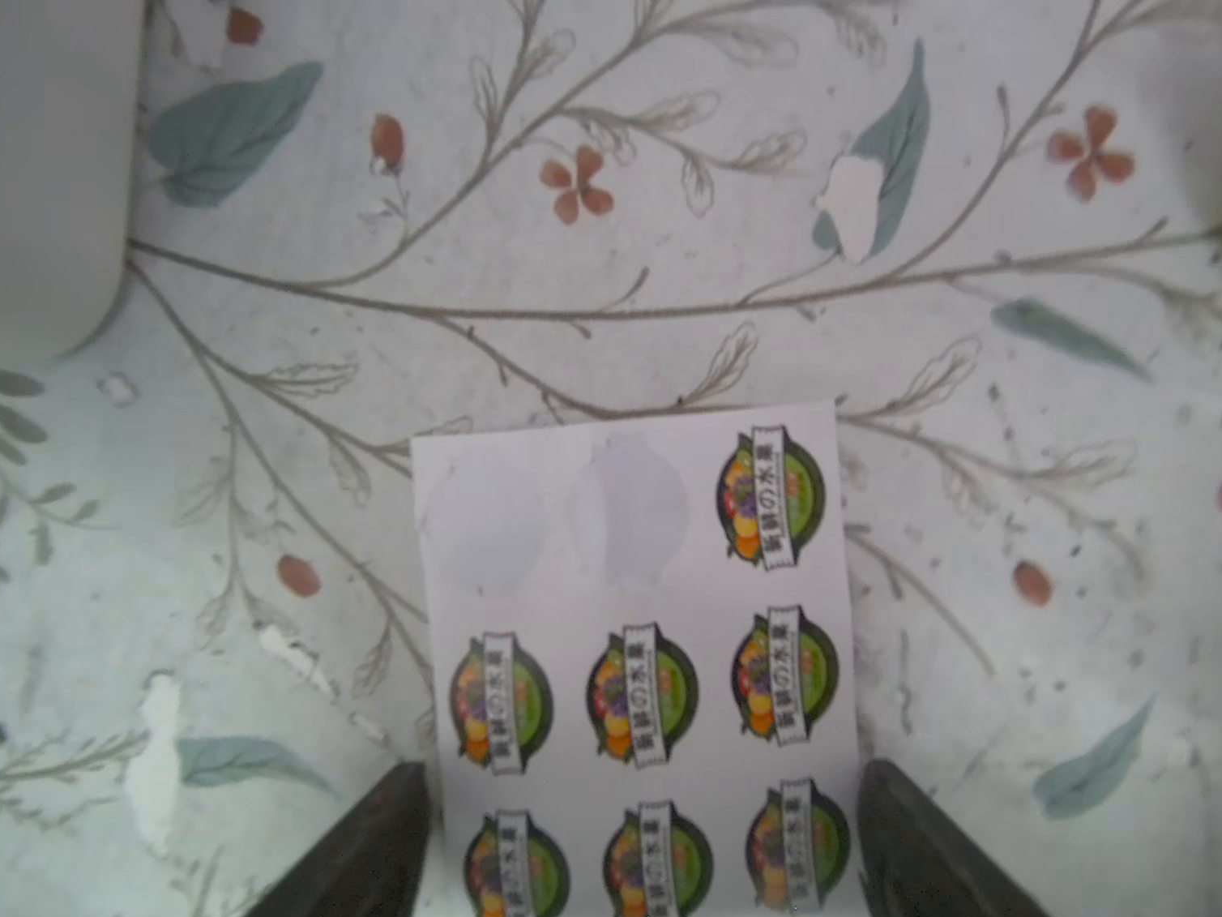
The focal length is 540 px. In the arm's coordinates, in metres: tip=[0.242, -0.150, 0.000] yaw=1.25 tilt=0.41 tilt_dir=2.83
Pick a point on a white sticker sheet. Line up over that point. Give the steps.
White sticker sheet: at (630, 657)
Spot straight below the gripper: (655, 788)
Error right in the image ≈ -0.004 m
Error up in the image ≈ 0.022 m
Image right, in the arm's axes = (cos(yaw), sin(yaw)) = (cos(1.25), sin(1.25)) = (0.315, 0.949)
Image up, in the arm's axes = (-sin(yaw), cos(yaw)) = (-0.949, 0.315)
Move = error right × image right + error up × image up = -0.004 × (0.315, 0.949) + 0.022 × (-0.949, 0.315) = (-0.022, 0.003) m
Target = tip + move = (0.242, -0.150) + (-0.022, 0.003) = (0.220, -0.147) m
Distance to move = √((-0.022)² + 0.003²) = 0.022 m
Lined up before the move (within 0.02 m)? 0.022 ≥ 0.02, so no
